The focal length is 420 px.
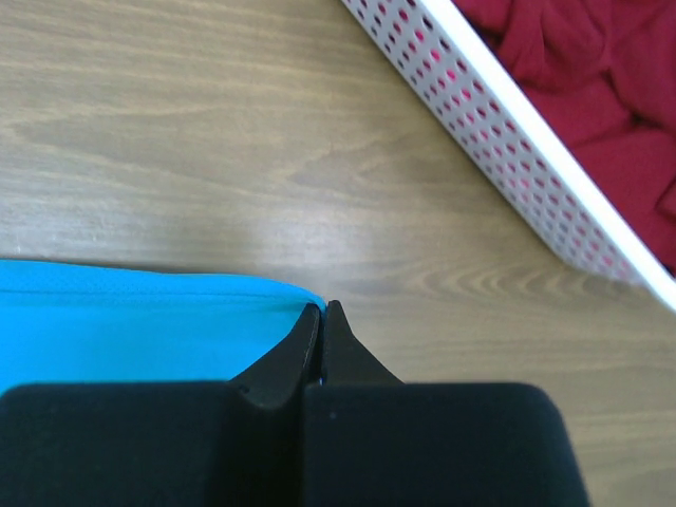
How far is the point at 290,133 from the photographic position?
0.232 m

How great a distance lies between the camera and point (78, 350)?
7.87 inches

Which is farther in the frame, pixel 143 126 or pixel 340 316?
pixel 143 126

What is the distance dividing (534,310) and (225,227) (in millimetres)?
202

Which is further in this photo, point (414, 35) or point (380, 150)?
point (380, 150)

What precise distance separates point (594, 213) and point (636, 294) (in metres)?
0.157

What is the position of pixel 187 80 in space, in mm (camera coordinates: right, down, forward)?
(-80, -92, 218)

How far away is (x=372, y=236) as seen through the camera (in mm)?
244

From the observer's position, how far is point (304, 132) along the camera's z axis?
234mm

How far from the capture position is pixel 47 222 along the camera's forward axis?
7.88 inches

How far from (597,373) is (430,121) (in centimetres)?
20.7

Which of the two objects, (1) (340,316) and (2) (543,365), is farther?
(2) (543,365)

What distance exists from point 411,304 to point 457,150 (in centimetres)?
10.0

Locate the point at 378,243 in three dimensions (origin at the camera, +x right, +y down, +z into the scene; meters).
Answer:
(0.022, -0.008, 0.245)

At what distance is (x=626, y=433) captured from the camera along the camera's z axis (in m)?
0.293

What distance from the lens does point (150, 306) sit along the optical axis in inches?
8.12

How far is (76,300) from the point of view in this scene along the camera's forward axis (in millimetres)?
199

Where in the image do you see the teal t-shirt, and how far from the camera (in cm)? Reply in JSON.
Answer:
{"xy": [137, 322], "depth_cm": 20.6}
